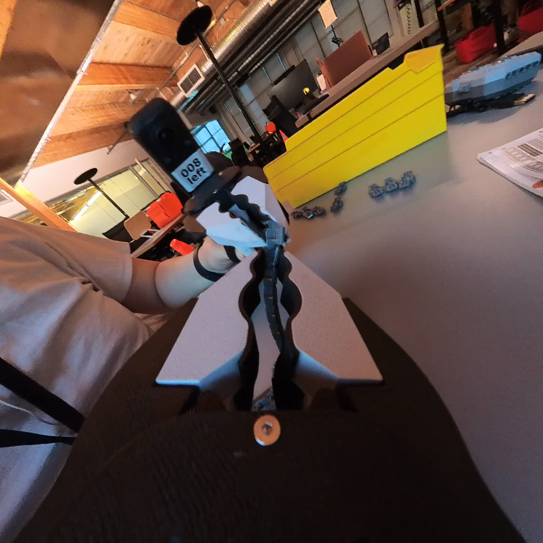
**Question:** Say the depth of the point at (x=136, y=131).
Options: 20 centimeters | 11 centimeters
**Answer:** 20 centimeters

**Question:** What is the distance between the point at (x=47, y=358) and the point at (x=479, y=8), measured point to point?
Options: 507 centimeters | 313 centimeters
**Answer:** 507 centimeters

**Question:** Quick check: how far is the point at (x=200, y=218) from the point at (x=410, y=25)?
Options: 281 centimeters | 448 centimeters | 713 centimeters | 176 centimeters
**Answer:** 713 centimeters

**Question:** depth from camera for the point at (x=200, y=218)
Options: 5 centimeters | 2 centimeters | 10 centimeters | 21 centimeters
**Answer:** 21 centimeters

